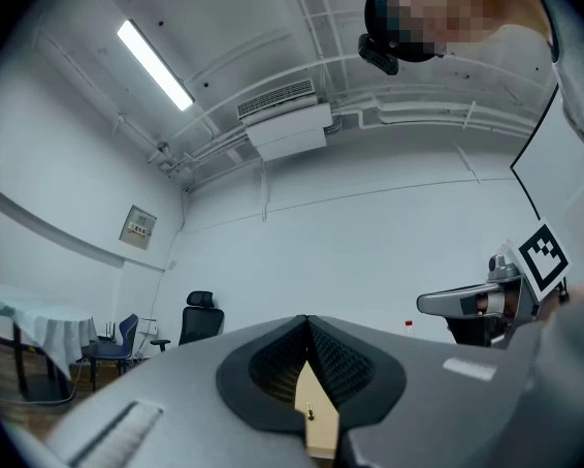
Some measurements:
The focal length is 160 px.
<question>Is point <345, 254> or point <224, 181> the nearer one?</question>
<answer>point <345, 254></answer>
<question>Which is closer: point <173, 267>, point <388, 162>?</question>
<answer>point <388, 162></answer>
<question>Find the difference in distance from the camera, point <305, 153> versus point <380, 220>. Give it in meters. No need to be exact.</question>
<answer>approx. 0.7 metres</answer>
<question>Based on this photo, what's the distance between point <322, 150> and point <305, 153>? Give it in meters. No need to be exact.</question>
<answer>approx. 0.2 metres</answer>
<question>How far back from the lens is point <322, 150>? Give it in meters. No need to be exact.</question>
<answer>approx. 1.9 metres</answer>
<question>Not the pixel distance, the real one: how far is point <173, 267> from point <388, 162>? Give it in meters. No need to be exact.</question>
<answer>approx. 3.2 metres</answer>
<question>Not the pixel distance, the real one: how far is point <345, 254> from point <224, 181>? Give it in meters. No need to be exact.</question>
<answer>approx. 2.2 metres</answer>
